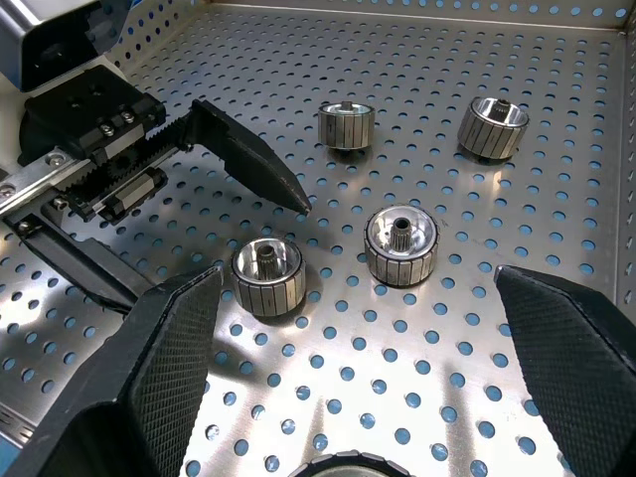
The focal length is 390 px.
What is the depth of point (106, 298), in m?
0.134
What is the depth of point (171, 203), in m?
0.255
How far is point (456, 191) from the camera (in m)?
0.229
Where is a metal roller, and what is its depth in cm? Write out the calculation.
Location: (493, 126)
Endpoints: (464, 115), (520, 141)
Size in pixels = √((520 − 464)² + (141 − 115)²) = 62 px
True size ≈ 3.5 cm
Depth = focal length × true size / size in pixels = 390 × 3.5 / 62 = 22.0 cm
